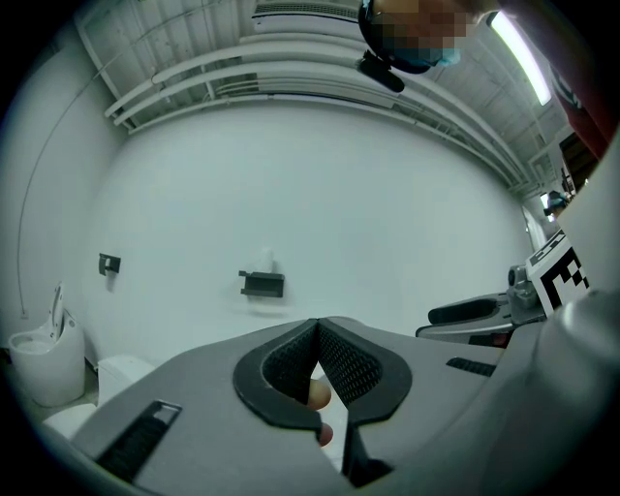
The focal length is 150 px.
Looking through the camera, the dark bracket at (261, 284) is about 57.0 centimetres away.
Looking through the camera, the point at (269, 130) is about 84.4 centimetres away.
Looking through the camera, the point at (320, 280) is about 62.2 centimetres away.
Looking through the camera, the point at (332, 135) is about 88.0 centimetres away.
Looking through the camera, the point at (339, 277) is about 63.3 centimetres away.
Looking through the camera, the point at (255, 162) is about 75.6 centimetres away.
